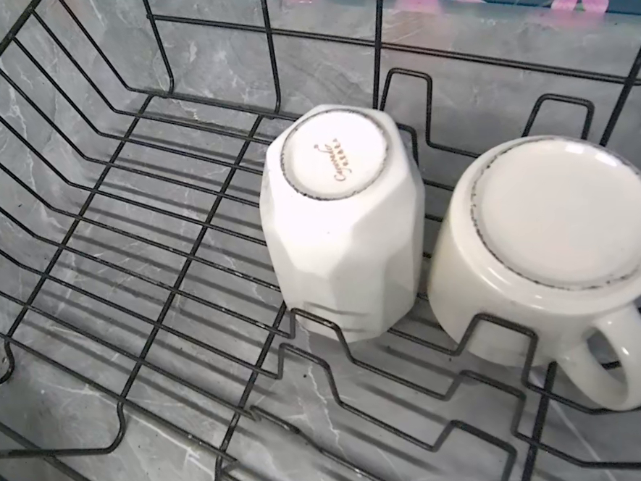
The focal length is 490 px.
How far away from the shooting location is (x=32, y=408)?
0.316 metres

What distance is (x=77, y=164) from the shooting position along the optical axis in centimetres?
42.0

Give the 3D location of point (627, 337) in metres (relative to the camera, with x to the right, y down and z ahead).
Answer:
(0.117, 0.037, 0.217)

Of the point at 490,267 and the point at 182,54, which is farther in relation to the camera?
the point at 182,54

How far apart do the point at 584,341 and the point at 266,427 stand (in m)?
0.173

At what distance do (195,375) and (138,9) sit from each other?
0.392 m

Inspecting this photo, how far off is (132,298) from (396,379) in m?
0.196

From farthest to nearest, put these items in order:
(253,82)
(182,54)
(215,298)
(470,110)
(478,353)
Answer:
(182,54) → (253,82) → (470,110) → (215,298) → (478,353)

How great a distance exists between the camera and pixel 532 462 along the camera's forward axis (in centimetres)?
27.9

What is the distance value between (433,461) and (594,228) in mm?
143

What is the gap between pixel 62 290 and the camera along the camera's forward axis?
35.7 centimetres

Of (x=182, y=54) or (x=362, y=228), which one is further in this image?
(x=182, y=54)

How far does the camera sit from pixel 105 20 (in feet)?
1.675

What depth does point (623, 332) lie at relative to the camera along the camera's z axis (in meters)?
0.217

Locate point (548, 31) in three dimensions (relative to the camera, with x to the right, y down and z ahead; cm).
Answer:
(16.8, -14.9, 42.5)

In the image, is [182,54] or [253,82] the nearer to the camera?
[253,82]

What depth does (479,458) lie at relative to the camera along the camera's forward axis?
28.4 centimetres

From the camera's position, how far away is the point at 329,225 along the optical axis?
20.5 centimetres

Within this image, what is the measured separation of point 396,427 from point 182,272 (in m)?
0.170

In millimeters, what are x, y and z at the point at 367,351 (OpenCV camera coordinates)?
(27, 67, 317)

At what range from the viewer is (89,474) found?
0.292m

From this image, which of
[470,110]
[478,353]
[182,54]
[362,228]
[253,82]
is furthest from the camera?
[182,54]

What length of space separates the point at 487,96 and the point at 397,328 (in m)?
0.188
